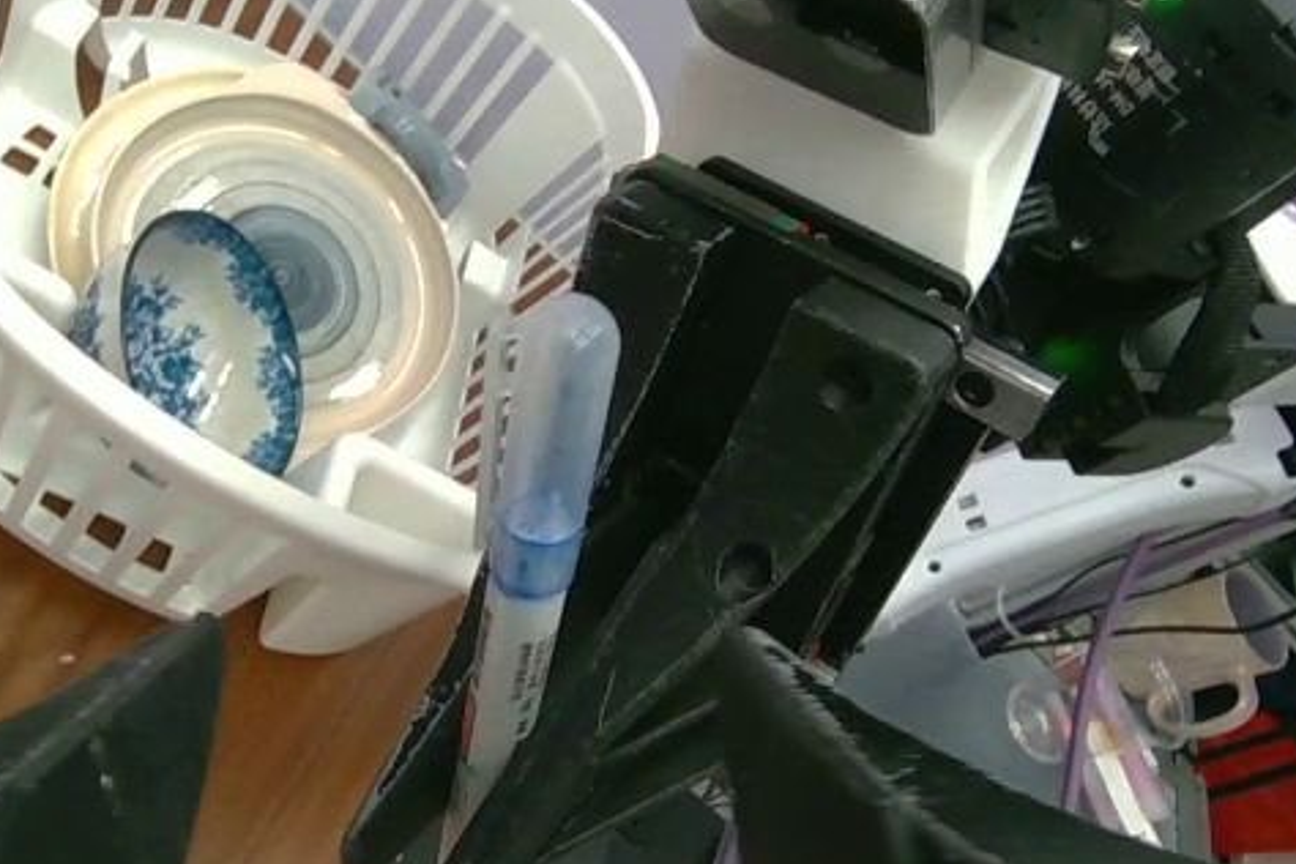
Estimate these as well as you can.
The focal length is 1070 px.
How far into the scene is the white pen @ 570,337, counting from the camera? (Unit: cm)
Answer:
12.0
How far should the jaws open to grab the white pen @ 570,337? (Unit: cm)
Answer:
1.1
